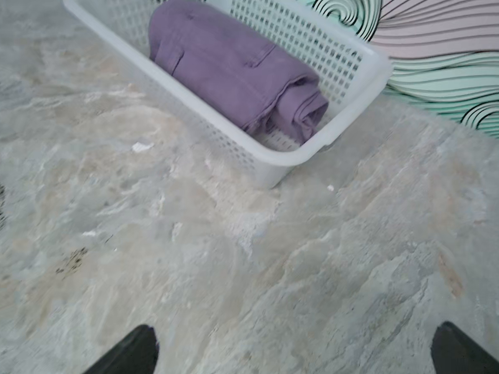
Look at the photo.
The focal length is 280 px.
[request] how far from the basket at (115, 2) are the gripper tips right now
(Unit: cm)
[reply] 44.3
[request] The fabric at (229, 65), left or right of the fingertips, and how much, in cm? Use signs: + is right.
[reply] -7.0
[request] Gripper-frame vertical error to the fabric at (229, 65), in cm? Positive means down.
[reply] -5.1
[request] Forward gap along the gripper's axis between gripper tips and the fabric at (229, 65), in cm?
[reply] 30.0
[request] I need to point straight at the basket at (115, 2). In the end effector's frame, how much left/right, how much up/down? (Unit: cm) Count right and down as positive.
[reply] (-22.7, -11.7)
